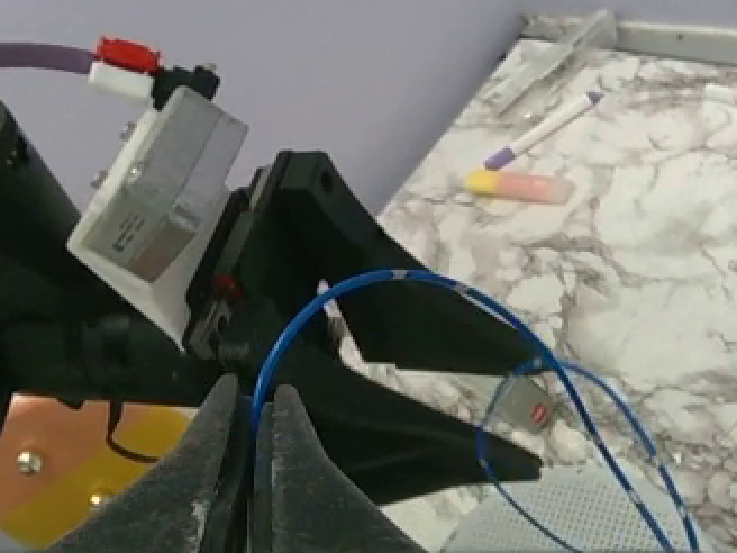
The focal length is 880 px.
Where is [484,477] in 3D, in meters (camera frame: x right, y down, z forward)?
(0.040, 0.071, 0.313)

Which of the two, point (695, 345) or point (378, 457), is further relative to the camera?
point (695, 345)

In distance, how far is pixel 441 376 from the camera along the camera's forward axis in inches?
30.18

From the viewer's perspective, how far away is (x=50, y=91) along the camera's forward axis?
81.3 cm

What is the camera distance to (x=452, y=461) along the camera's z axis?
11.99 inches

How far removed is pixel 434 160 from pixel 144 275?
0.740 m

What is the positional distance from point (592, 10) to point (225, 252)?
757 mm

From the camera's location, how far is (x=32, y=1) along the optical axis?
78.4 cm

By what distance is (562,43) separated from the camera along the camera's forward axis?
0.904 m

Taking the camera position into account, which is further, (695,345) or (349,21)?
(349,21)

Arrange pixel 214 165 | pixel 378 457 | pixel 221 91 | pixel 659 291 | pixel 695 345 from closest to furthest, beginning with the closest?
pixel 214 165, pixel 378 457, pixel 695 345, pixel 659 291, pixel 221 91

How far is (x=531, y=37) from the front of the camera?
1.006 meters

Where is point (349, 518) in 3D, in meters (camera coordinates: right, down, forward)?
(-0.002, 0.024, 0.086)

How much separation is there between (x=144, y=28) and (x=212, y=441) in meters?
0.802

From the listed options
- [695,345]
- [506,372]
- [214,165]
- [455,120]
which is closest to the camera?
[214,165]

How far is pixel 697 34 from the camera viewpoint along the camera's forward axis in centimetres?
81.7

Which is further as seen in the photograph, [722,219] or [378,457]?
[722,219]

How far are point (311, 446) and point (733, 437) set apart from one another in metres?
0.528

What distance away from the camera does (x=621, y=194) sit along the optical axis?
2.482ft

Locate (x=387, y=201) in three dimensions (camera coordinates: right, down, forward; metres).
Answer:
(0.021, -0.087, 1.030)

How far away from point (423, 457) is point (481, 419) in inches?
16.61

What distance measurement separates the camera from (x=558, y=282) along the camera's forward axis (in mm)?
745

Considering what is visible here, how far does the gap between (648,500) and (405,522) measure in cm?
23.4
